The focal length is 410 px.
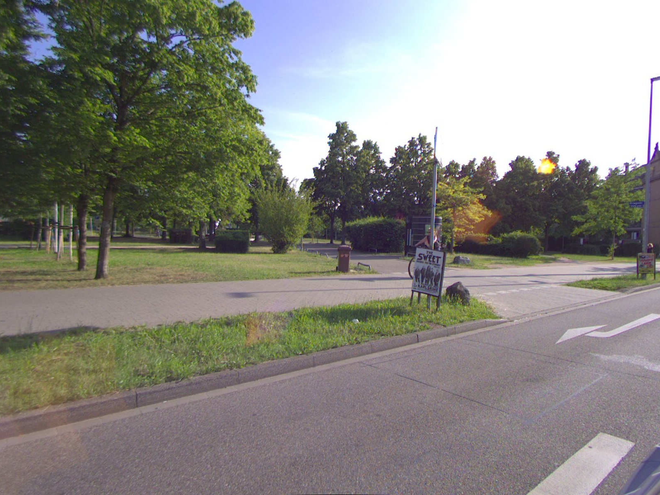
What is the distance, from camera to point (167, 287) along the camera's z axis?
9065 millimetres

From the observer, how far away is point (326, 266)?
623 inches

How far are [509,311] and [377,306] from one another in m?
3.14

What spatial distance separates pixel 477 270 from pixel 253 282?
34.2 feet

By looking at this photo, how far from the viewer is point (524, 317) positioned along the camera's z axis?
27.7 feet

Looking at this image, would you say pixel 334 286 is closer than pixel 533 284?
Yes

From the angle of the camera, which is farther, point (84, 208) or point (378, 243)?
point (378, 243)

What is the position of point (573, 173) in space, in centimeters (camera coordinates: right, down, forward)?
(3228, -947, 5348)

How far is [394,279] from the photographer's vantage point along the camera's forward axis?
12.7m

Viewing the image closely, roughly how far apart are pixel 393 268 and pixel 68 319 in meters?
12.7

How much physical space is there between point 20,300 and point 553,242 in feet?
235

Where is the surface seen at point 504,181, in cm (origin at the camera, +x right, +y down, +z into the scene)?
(2233, -809, 5185)

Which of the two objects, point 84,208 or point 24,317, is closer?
point 24,317

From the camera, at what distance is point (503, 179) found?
51704mm

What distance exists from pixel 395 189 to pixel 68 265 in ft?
130

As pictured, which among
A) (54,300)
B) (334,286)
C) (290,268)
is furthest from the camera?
(290,268)

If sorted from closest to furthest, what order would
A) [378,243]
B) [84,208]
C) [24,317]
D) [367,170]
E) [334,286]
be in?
[24,317], [334,286], [84,208], [378,243], [367,170]

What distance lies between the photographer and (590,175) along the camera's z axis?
177 feet

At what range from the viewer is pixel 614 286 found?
14298 mm

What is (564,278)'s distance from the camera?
1587cm

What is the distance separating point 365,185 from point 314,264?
3288 centimetres

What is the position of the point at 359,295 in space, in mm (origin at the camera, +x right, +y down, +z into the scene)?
(674, 1058, 9462)

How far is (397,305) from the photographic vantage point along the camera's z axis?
809 cm
